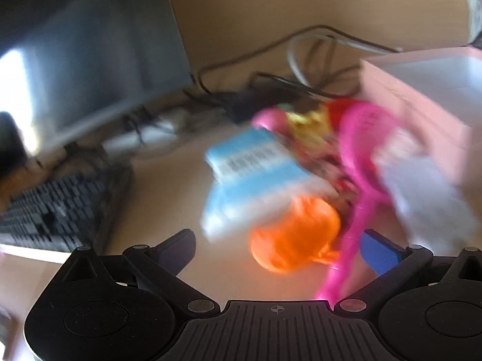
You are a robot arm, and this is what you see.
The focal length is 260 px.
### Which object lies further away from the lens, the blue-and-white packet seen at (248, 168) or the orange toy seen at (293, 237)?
The blue-and-white packet is further away.

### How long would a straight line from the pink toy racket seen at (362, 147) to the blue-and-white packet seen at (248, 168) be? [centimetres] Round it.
I get 9 cm.

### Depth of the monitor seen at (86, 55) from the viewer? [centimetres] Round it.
Maybe 25 cm.

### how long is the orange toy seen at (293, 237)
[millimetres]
About 61 mm.

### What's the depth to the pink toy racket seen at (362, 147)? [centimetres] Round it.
Depth: 20 cm.

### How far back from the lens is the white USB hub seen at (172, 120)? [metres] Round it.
Its depth is about 0.39 m.

